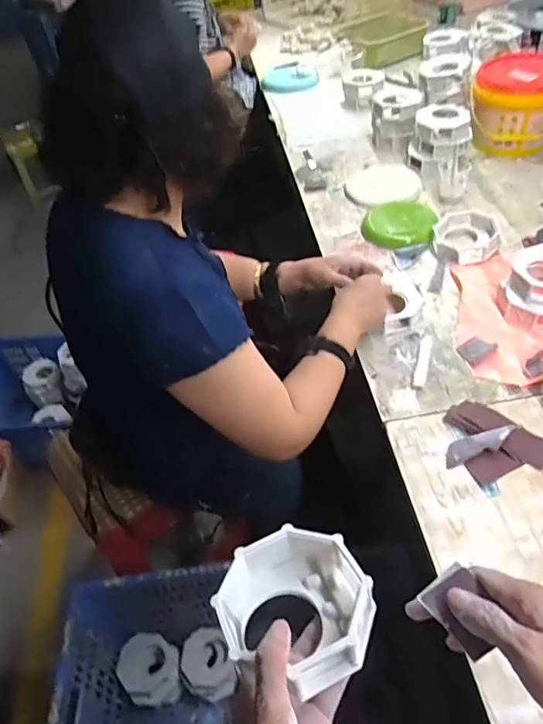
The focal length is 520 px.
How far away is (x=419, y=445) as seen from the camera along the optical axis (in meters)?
0.705

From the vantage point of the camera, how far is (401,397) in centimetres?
76.8

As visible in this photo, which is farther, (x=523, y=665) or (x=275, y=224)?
(x=275, y=224)

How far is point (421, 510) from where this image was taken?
0.643 m

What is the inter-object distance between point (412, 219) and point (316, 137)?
46.8 cm

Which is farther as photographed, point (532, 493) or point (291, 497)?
point (291, 497)

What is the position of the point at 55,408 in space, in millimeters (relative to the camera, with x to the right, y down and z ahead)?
(-697, 148, 1681)

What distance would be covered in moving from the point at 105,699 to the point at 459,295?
1.044 meters

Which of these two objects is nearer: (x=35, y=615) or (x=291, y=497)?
(x=291, y=497)

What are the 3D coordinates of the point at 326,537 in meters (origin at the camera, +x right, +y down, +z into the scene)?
(0.046, 0.147, 0.437)

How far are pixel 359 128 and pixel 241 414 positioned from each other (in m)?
1.009

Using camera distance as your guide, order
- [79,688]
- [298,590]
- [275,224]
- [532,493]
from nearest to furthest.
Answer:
[298,590] → [532,493] → [79,688] → [275,224]

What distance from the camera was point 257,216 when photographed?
248.2cm

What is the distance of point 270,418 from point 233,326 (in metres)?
0.127

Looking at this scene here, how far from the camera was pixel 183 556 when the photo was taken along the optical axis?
1.037m

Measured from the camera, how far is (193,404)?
0.655 m

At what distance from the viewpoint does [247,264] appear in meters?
0.925

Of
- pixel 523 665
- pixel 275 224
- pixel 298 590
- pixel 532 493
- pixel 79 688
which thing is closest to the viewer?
pixel 523 665

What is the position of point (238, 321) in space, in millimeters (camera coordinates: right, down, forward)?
(-40, -50, 641)

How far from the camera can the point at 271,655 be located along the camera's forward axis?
0.352 meters

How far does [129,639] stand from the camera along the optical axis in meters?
1.158

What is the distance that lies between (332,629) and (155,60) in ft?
1.799

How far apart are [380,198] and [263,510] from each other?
70.7 centimetres
